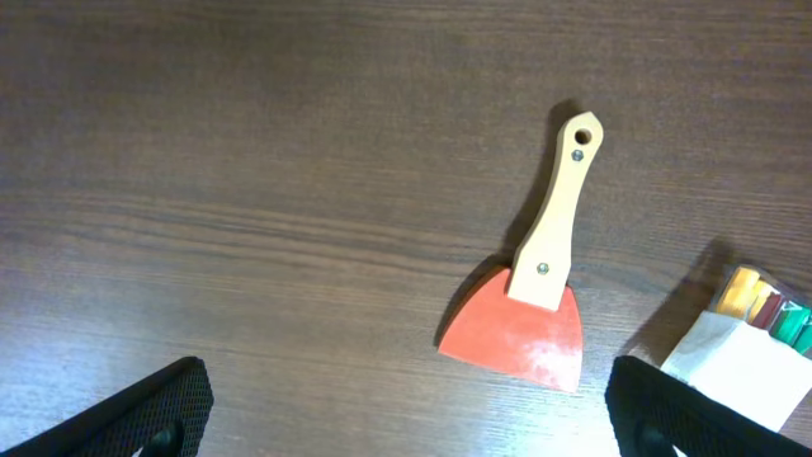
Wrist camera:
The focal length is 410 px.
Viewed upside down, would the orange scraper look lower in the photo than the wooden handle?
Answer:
no
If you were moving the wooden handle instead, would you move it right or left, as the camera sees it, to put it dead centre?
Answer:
left
